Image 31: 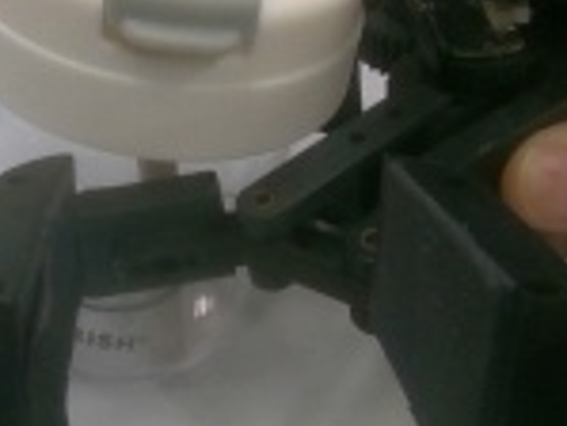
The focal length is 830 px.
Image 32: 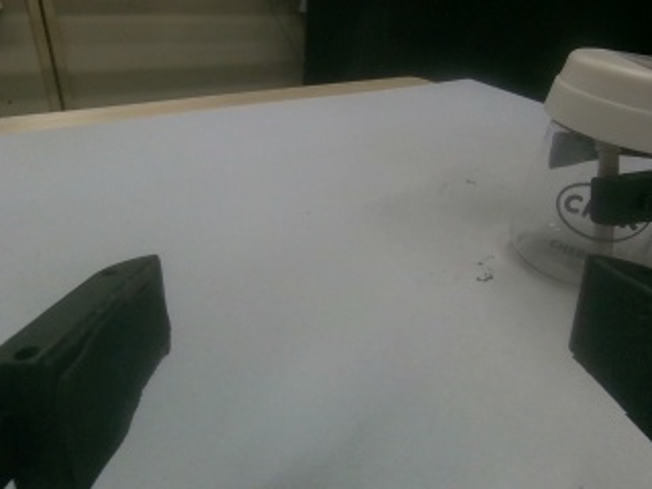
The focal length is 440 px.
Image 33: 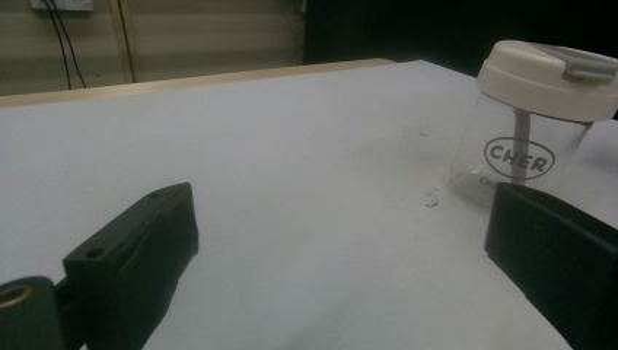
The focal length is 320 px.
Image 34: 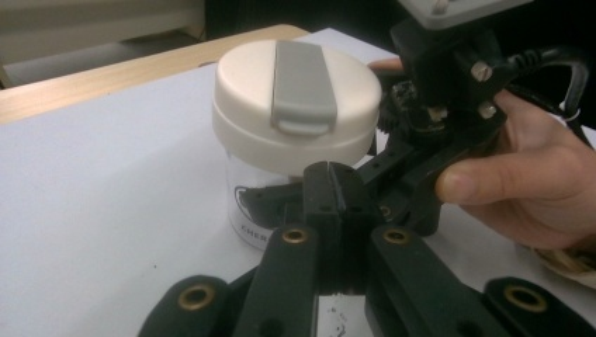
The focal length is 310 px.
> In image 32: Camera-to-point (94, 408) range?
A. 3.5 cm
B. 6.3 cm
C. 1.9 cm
B.
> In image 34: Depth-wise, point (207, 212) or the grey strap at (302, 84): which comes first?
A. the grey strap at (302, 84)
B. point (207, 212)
A.
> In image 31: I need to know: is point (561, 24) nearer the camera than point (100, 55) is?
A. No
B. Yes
A.
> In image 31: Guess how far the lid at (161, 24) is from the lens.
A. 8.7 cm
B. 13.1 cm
B.
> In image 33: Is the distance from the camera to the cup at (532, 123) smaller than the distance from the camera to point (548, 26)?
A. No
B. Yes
B.
